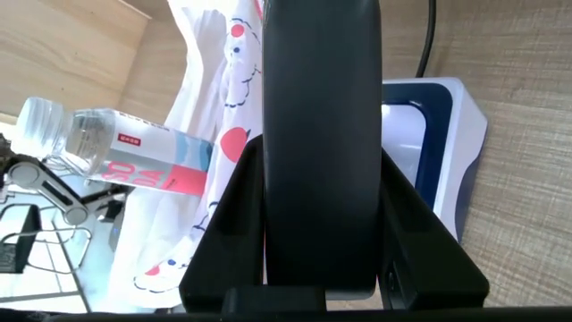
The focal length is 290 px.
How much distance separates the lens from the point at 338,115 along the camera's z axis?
8.3 cm

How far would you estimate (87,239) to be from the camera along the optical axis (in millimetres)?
2556

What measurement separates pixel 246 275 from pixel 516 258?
16.6cm

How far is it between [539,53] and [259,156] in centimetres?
19.0

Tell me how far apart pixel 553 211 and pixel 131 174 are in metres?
0.272

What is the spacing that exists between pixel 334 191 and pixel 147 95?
1.920 ft

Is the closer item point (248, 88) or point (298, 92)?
point (298, 92)

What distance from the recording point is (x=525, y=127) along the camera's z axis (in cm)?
17.3

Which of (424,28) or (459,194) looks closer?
(459,194)

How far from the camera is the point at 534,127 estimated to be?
0.170 metres

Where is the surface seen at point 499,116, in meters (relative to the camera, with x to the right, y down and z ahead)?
(0.135, -0.027, 0.184)

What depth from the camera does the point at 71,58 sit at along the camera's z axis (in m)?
0.612

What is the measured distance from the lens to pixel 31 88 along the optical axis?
0.587 meters

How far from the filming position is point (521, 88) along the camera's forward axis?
0.179m

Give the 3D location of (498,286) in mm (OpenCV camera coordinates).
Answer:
(119, 71, 161)

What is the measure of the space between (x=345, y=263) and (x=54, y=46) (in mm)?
746

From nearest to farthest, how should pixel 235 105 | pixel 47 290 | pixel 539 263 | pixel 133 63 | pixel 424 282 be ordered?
pixel 424 282 < pixel 539 263 < pixel 235 105 < pixel 133 63 < pixel 47 290

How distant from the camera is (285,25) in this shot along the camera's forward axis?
0.080 m

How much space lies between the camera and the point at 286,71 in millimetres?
82

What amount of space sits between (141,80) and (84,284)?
252.4 cm

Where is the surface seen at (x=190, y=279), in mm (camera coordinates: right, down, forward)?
(-22, 28, 68)

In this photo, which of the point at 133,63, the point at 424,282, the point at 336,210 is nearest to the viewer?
the point at 424,282

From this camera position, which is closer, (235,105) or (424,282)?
(424,282)
